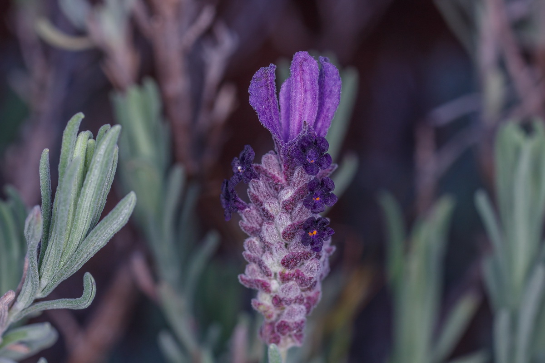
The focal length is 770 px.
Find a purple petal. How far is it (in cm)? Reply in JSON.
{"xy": [302, 92], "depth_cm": 11.2}
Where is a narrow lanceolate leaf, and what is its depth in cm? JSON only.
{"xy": [92, 191], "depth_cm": 11.1}
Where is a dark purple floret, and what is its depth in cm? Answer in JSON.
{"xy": [230, 199], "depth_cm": 11.5}
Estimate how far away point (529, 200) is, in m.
0.147
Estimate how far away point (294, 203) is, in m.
0.114
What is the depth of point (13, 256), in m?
0.133
